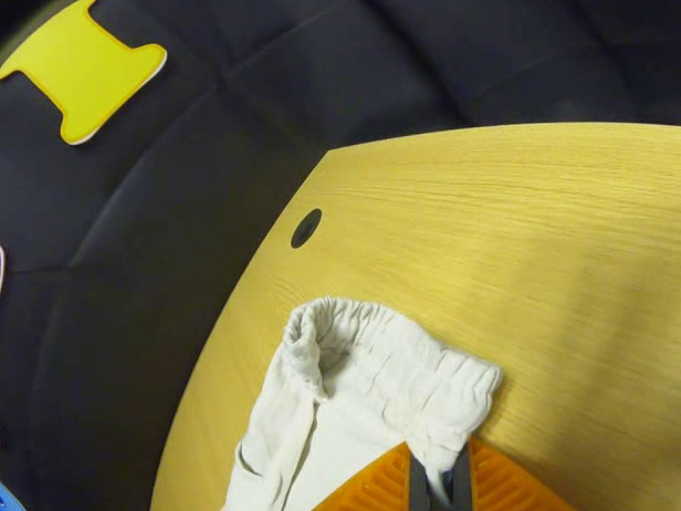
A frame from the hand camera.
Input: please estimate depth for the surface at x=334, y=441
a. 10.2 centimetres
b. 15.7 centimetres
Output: b
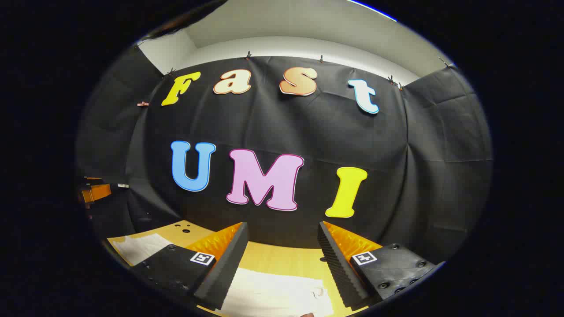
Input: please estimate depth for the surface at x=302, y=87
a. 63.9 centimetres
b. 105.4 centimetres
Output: a
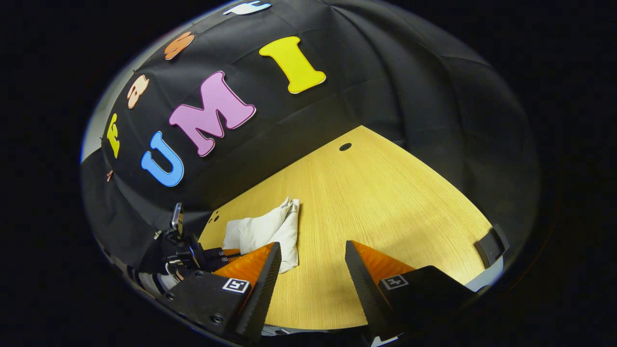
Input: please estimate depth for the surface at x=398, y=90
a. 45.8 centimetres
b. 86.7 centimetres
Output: a
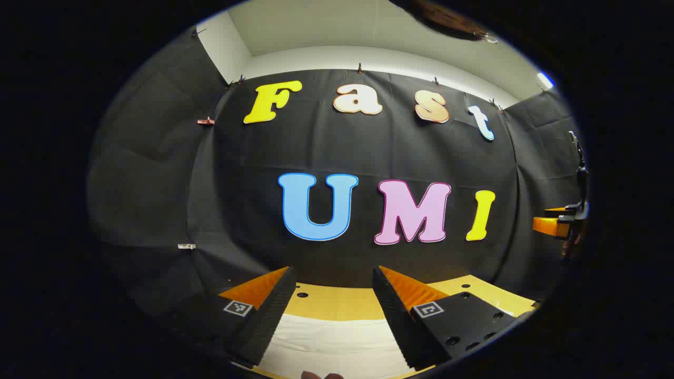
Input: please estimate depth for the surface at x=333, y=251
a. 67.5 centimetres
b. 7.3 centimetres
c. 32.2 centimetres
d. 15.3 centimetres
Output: a
